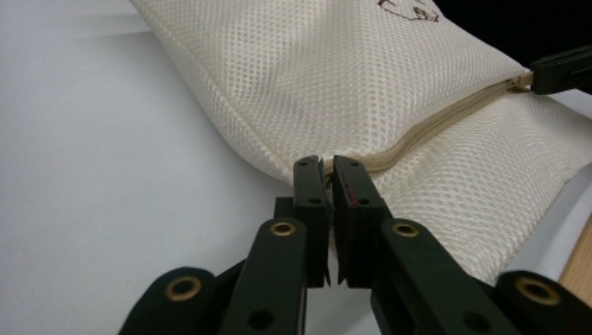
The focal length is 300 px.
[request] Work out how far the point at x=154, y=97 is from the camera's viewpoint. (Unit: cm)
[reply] Approximately 22.3 centimeters
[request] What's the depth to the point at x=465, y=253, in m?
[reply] Approximately 0.110 meters
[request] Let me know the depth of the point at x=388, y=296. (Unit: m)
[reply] Approximately 0.070 meters
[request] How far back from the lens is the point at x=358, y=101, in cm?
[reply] Approximately 14.6 centimeters
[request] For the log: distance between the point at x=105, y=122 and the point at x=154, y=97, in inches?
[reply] Approximately 1.6 inches
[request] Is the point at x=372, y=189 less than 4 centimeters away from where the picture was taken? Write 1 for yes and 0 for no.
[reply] 0
